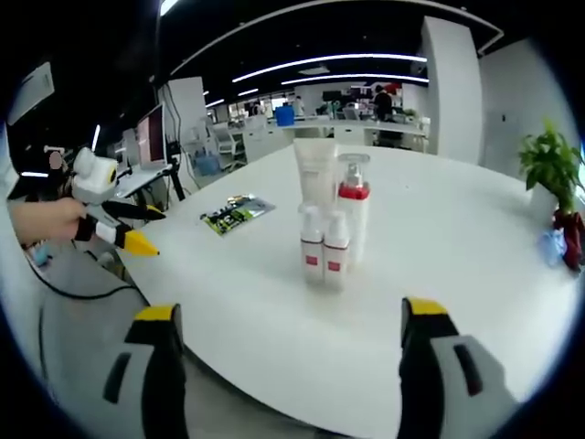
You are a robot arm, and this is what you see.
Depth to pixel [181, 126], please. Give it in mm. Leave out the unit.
3490

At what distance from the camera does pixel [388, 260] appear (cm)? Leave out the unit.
27.9

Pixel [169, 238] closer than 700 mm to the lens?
yep

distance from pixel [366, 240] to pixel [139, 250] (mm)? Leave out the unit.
361

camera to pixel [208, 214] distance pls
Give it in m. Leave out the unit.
0.493

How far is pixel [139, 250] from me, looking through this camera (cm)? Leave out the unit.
18.4

